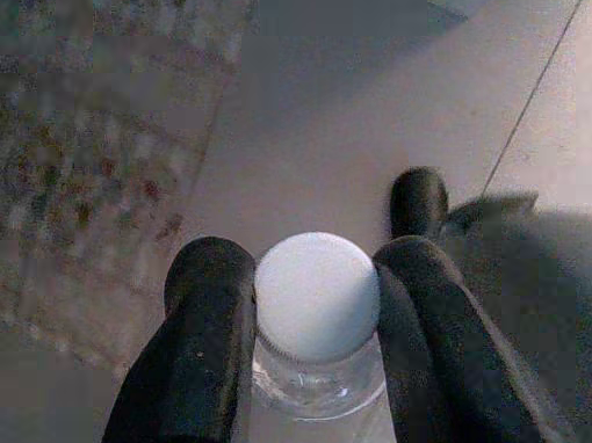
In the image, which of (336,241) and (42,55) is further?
(42,55)

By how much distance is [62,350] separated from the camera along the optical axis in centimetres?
73.1

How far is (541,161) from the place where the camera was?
596mm

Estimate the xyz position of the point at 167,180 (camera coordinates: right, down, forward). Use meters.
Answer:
(-0.182, -0.058, 0.670)

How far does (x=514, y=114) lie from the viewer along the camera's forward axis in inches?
23.34

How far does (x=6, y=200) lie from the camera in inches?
28.17

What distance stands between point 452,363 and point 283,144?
587 millimetres

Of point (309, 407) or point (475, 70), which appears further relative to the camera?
point (475, 70)

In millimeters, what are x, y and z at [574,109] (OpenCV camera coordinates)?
(335, -135, 585)

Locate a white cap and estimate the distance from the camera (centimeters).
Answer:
(316, 298), 9.7 centimeters

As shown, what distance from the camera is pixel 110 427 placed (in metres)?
0.067

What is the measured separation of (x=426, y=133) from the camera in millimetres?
608

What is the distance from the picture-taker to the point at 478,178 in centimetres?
60.6

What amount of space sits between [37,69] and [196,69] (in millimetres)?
244

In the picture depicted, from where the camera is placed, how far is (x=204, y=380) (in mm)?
63

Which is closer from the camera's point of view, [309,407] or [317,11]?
[309,407]

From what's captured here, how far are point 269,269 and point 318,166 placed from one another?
21.38 inches

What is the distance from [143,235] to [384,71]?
0.402 metres
